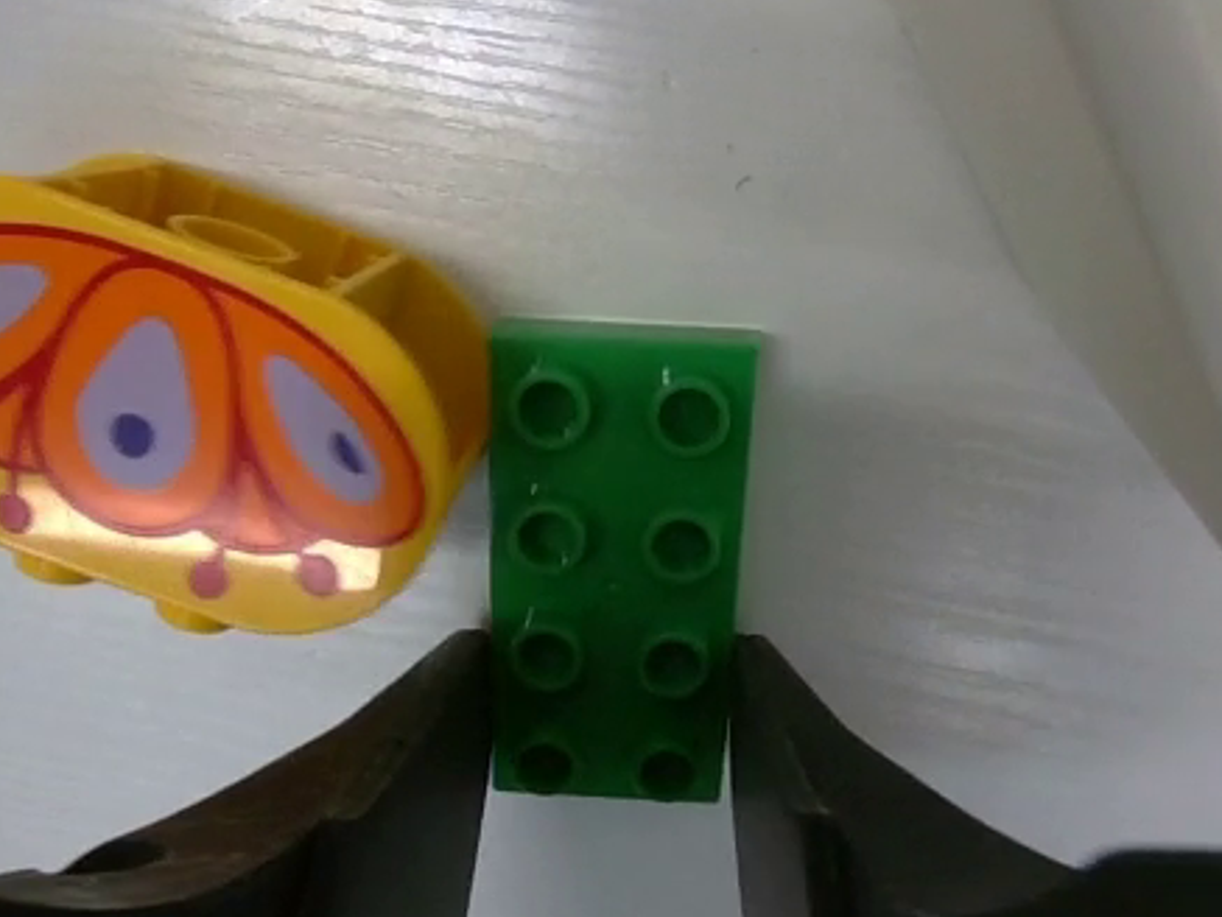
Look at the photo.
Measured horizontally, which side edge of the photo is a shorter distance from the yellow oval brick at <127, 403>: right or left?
Left
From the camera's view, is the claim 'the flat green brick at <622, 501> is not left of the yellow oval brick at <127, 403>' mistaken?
No
